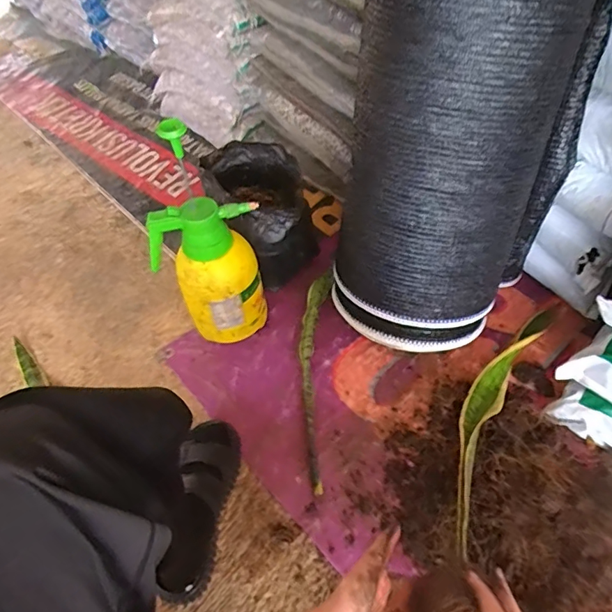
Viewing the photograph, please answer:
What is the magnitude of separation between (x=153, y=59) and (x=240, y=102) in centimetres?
29.0

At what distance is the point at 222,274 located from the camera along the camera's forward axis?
73.3 cm

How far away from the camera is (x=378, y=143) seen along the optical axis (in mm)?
626

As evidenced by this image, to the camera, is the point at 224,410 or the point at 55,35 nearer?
the point at 224,410

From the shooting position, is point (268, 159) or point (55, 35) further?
point (55, 35)

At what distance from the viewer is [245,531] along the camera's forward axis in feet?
2.27

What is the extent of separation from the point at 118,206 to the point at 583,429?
0.98m

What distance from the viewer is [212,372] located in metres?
0.83

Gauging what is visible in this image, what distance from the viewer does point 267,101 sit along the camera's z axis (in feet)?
3.38

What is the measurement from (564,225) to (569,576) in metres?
0.50

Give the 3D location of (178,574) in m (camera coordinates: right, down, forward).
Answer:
(-0.144, 0.303, 0.558)

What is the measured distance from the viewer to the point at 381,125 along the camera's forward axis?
23.69 inches

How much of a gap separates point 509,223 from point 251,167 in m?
0.46

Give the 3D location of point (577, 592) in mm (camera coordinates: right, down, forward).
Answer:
(333, 352, 606)

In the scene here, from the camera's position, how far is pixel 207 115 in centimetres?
109.4

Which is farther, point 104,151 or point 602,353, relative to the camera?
point 104,151

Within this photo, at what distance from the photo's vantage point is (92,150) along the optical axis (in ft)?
3.81

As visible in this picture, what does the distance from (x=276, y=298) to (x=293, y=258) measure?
0.08 meters

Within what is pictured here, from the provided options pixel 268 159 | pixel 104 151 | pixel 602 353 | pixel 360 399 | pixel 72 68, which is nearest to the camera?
pixel 602 353

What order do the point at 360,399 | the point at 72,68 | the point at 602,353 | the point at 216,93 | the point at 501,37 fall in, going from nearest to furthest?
the point at 501,37 < the point at 602,353 < the point at 360,399 < the point at 216,93 < the point at 72,68

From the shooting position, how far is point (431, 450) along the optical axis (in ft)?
2.43

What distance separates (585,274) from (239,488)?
649mm

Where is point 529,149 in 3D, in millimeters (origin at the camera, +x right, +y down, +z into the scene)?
(265, -186, 587)
